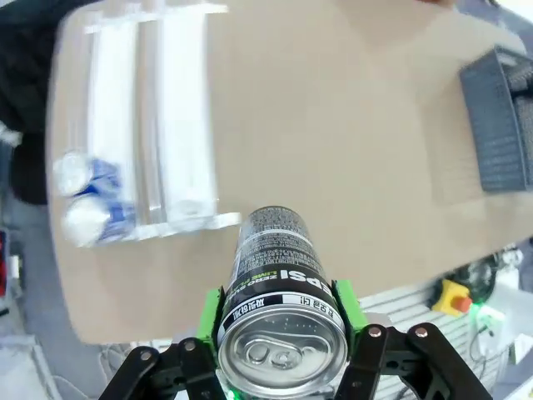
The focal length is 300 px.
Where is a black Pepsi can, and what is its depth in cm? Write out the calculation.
Pixel: (275, 259)
Opposite edges: (224, 302), (336, 302)
Size in the image = 336 - 224 = 112 px
Real size ≈ 4.6 cm
Depth = focal length · real size / size in the image = 300 · 4.6 / 112 = 12.3 cm
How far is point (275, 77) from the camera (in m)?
0.45
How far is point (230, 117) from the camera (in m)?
0.44
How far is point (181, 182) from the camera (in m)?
0.42
